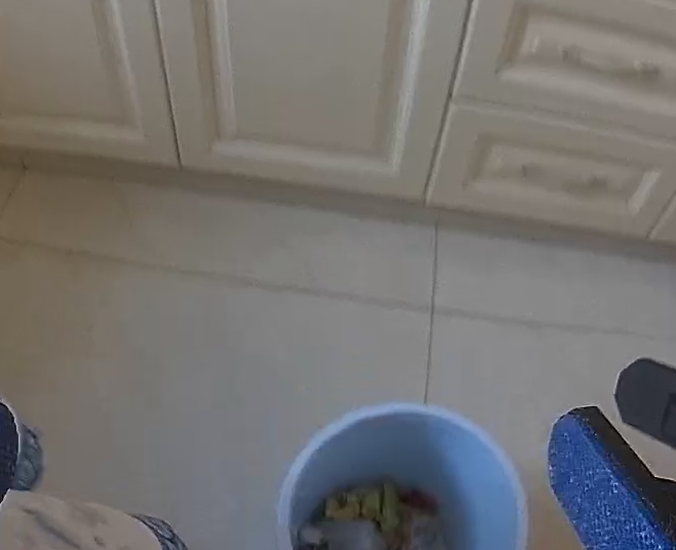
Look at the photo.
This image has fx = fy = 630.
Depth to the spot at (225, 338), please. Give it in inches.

Approx. 38.9 inches.

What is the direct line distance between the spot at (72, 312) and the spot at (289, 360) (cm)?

Approx. 36.1 centimeters.

